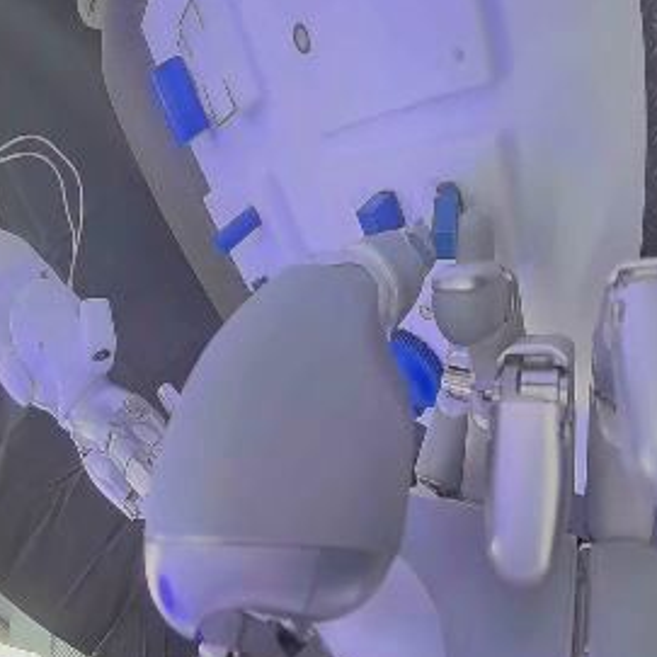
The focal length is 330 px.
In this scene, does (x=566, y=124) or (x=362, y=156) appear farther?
(x=362, y=156)

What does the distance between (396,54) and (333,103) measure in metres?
0.045

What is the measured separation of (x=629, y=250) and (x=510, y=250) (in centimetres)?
4.8

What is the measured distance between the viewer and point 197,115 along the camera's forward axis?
249 millimetres

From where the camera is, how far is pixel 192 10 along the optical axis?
16.3cm

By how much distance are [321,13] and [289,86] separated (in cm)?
4.7

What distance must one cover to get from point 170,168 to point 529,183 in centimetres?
46.9

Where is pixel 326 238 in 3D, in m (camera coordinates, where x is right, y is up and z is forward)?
(-0.002, 0.049, 0.225)

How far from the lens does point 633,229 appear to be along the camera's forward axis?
78 mm

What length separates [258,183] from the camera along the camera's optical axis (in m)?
0.244

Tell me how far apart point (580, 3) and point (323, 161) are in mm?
145

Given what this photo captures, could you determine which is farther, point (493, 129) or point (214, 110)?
point (214, 110)

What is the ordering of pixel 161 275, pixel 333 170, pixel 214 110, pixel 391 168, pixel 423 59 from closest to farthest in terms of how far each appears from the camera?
pixel 423 59
pixel 391 168
pixel 333 170
pixel 214 110
pixel 161 275

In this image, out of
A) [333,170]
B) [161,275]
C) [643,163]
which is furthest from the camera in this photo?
[161,275]

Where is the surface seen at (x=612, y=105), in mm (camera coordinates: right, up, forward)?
(83, 55, 65)

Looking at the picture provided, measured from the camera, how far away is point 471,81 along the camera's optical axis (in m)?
0.091

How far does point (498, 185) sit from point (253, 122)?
0.174m

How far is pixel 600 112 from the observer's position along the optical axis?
6.9cm

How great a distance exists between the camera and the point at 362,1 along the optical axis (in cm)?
10.2

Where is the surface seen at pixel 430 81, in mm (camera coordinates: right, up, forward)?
(34, 72, 102)

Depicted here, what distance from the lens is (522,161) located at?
9.9cm

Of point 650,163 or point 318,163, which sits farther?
point 318,163

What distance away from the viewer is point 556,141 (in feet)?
0.280
